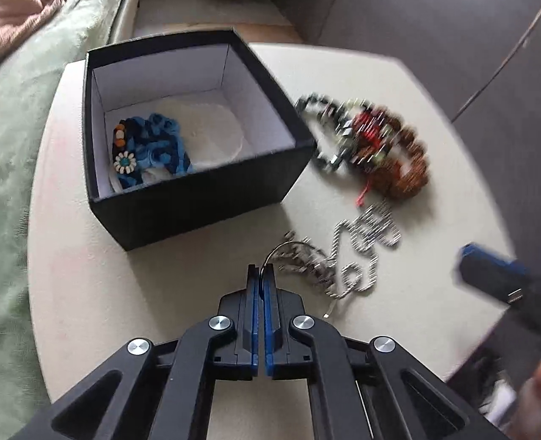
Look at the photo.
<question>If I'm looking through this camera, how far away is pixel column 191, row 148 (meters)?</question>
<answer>0.150</answer>
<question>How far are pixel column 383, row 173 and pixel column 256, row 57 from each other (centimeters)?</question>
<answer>12.6</answer>
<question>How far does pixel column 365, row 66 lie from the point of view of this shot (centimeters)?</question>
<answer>28.0</answer>
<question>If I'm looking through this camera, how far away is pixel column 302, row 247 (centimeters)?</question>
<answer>16.1</answer>
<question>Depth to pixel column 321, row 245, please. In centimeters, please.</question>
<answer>16.6</answer>
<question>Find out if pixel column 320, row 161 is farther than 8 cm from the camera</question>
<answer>yes</answer>
